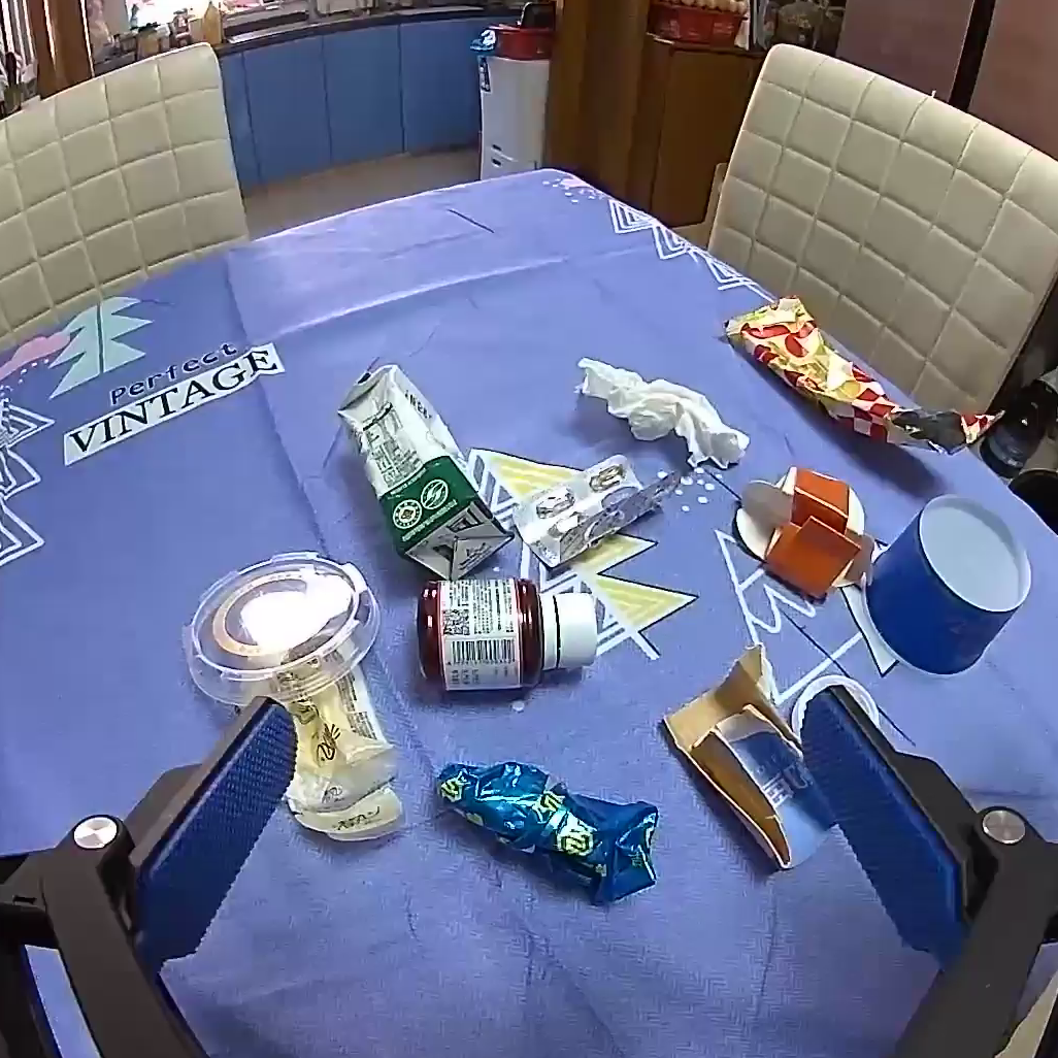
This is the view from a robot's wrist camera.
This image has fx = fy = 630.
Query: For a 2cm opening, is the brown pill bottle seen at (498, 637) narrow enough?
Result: No
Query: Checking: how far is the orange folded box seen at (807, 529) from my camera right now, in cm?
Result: 28.6
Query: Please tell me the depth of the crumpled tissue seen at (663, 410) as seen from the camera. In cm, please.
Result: 33.8
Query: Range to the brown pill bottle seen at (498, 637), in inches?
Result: 9.2
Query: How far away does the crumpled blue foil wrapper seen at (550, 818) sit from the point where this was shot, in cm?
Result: 19.4
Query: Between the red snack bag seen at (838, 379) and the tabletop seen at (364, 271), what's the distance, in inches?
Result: 14.8
